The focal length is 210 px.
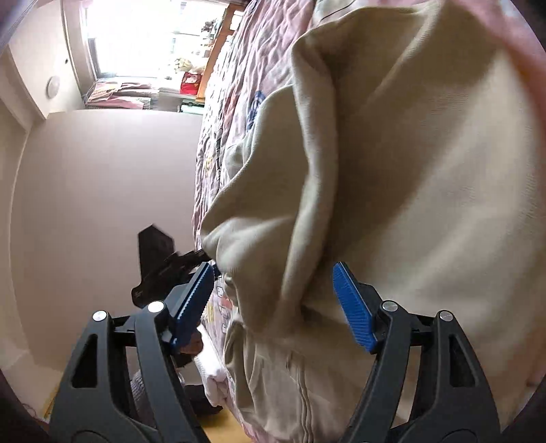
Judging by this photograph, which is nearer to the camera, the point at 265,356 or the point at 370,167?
the point at 370,167

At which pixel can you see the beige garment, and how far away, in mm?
(426, 170), 128 mm

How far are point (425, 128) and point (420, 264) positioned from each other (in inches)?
4.21

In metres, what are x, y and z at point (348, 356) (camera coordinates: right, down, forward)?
(0.079, 0.152, 0.179)

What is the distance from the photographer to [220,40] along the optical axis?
1.43 metres

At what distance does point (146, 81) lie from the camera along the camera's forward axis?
2169 mm

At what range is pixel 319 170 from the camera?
0.609 feet

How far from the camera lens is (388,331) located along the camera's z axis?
6.0 cm

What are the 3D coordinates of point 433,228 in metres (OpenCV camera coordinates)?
(0.117, 0.010, 0.122)

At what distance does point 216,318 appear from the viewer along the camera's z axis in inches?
24.30

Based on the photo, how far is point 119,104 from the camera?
6.117 feet

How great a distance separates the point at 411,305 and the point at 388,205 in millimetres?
85

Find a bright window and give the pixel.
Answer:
[136,34]

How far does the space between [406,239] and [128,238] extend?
189.9 centimetres

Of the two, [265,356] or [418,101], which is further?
[265,356]

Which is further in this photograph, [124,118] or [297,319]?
[124,118]

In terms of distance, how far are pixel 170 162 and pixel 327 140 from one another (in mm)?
1991

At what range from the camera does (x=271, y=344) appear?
1.034 feet

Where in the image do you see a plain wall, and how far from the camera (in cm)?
[102,177], 142.3 cm

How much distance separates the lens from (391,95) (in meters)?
0.15
